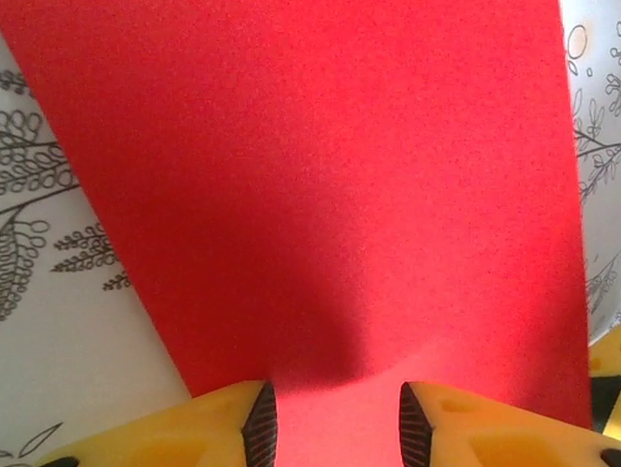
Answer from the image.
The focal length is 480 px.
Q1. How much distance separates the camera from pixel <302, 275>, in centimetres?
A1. Around 9.1 centimetres.

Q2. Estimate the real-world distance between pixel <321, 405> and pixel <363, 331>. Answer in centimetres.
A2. Around 1.8 centimetres.

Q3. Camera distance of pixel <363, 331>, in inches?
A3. About 4.0 inches from the camera.

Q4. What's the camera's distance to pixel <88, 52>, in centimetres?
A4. 6.6 centimetres, roughly.

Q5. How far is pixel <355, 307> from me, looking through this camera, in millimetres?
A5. Its depth is about 99 millimetres.

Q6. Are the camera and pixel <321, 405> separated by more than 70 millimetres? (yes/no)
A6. Yes.

